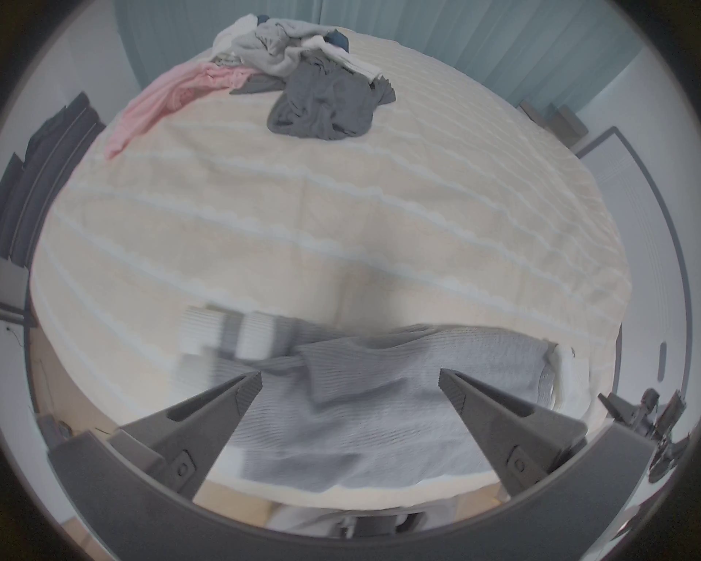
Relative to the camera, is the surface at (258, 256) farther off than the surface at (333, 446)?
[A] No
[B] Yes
B
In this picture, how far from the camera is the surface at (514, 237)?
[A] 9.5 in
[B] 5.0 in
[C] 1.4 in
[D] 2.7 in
A
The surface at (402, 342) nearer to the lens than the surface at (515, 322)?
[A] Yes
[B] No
A
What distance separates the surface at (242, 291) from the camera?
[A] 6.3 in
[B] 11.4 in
A
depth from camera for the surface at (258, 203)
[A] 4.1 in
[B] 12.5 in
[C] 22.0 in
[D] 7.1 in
D
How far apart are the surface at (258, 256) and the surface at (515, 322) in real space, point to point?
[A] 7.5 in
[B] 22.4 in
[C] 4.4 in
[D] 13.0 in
D
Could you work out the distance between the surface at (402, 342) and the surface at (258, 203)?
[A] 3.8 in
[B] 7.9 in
B
